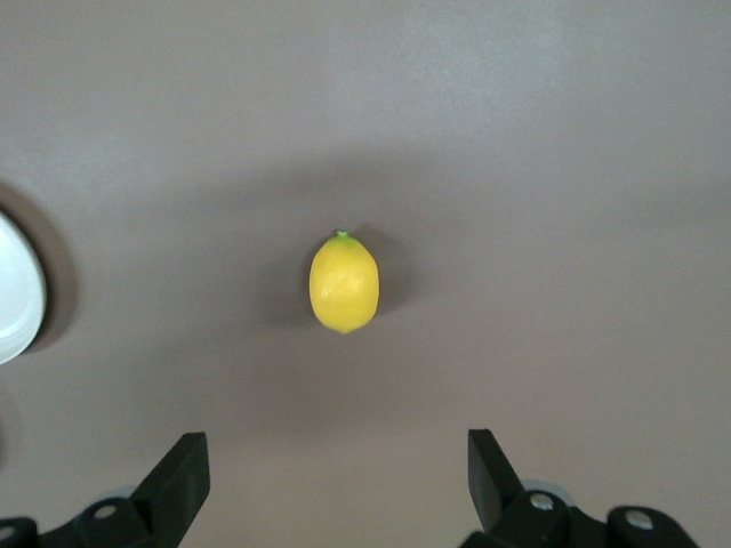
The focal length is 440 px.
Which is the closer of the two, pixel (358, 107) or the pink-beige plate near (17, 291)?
pixel (358, 107)
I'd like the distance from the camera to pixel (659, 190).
around 387 mm
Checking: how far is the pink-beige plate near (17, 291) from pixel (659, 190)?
around 628 mm
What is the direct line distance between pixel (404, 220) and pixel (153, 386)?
around 331 mm
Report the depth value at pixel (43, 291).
around 445 mm
